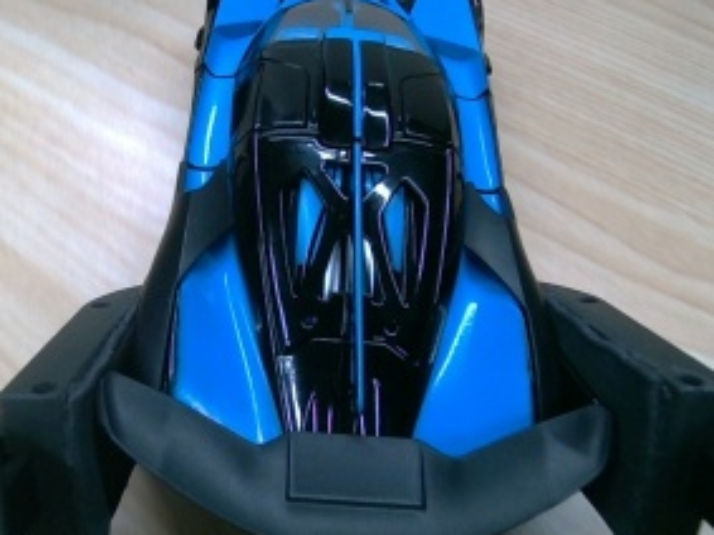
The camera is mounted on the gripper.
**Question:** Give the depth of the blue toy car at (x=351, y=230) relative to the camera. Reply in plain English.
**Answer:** Seen from the camera, the blue toy car at (x=351, y=230) lies at a depth of 7.7 centimetres.

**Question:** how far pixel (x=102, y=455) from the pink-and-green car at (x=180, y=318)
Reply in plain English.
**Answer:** I don't see a pink-and-green car.

